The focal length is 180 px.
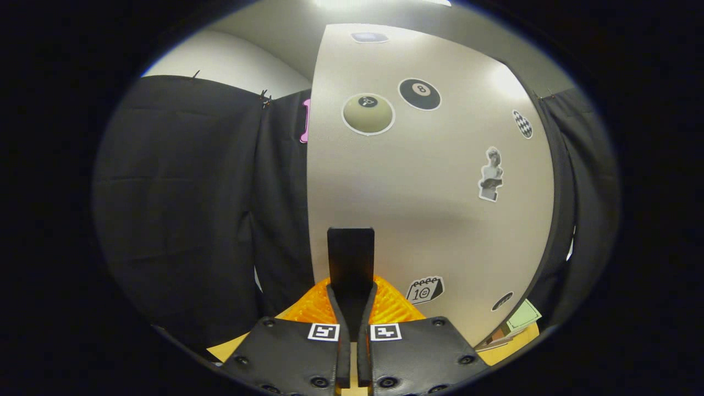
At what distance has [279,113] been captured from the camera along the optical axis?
0.890m

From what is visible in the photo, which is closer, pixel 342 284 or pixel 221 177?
pixel 342 284

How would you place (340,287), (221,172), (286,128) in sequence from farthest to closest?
(286,128)
(221,172)
(340,287)

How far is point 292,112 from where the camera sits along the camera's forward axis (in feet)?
2.854

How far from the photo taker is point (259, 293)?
81.1 centimetres

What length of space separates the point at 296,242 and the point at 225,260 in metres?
0.448

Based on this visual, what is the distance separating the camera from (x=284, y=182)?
842mm

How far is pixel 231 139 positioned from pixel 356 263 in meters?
1.093

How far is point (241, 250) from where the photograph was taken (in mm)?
832

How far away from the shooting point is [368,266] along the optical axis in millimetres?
118

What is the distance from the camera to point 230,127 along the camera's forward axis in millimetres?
779

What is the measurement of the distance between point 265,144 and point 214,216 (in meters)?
0.534

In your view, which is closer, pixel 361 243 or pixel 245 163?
pixel 361 243

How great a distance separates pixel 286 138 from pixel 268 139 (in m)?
0.131

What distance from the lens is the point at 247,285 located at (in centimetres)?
79.9

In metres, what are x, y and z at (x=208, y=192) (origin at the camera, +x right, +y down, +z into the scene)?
(-0.739, -0.058, 0.673)

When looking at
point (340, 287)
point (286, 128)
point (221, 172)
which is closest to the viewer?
point (340, 287)

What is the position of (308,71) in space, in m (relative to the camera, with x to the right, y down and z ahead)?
(-0.782, -2.626, 2.209)

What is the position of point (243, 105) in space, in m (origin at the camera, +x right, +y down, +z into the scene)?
(-0.748, -0.750, 0.852)

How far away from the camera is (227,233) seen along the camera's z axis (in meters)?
0.772

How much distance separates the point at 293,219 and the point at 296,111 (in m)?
0.696

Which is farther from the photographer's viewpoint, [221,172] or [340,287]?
[221,172]

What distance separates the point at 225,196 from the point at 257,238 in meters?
0.320
